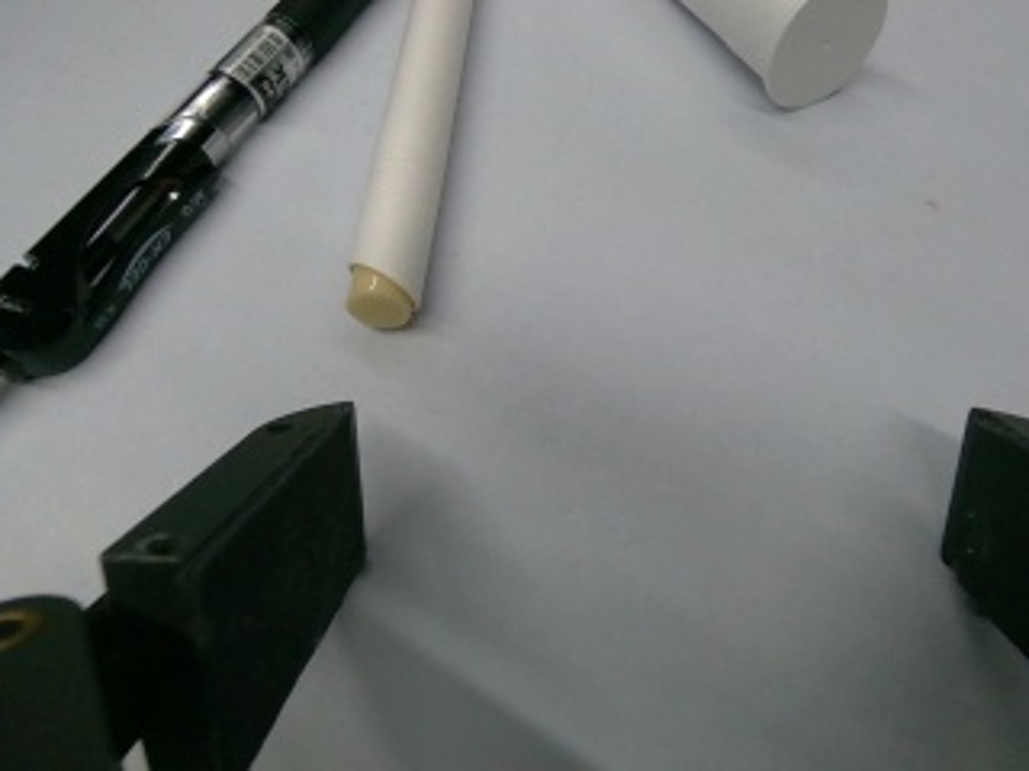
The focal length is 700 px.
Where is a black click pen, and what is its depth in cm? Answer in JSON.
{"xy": [130, 210], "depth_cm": 12.0}
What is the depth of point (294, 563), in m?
0.07
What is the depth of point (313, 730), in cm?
8.9
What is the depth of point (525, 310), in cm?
12.0
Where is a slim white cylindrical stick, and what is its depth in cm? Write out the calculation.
Pixel: (416, 152)
Edges: (376, 155), (445, 169)
Apparent span = √((445 − 376)² + (169 − 155)²) = 70 px
Physical span ≈ 1.2 cm
Depth = focal length × physical span / apparent span = 700 × 1.2 / 70 = 12.0 cm
